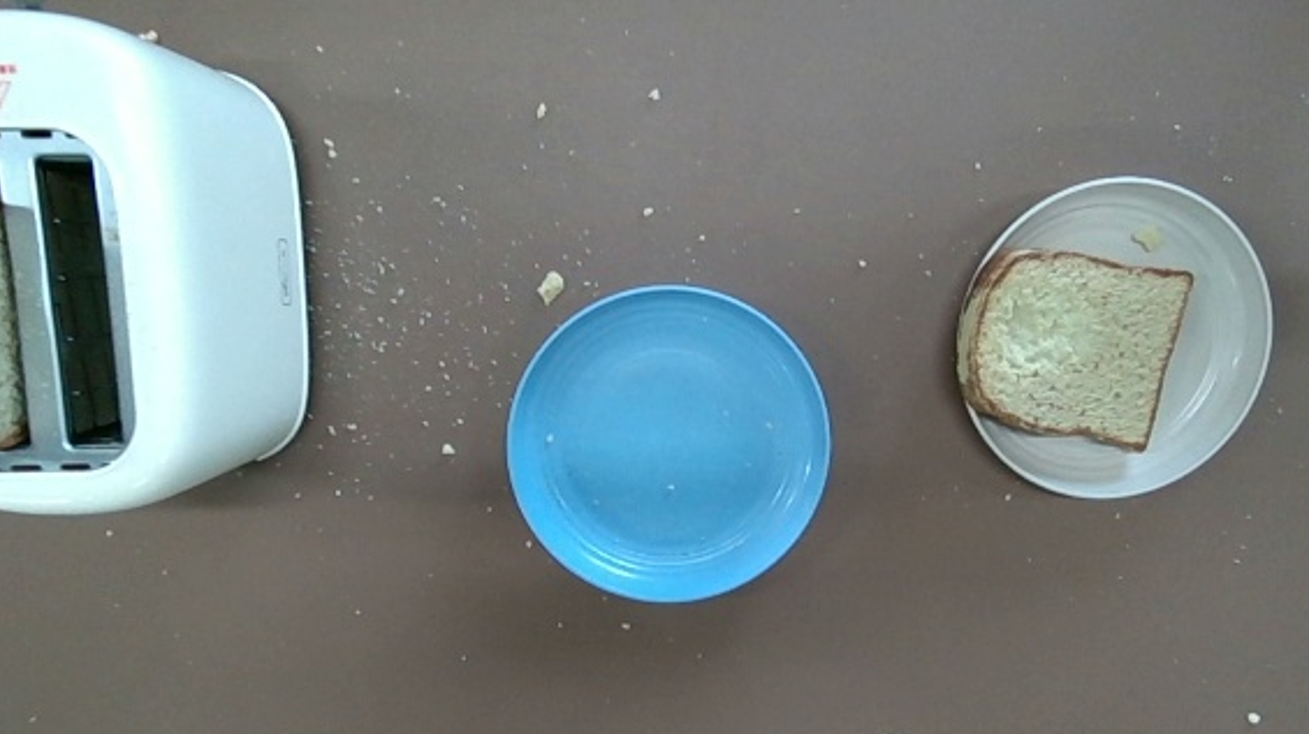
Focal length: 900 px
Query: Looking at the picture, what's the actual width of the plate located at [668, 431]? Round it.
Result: 20 cm, roughly.
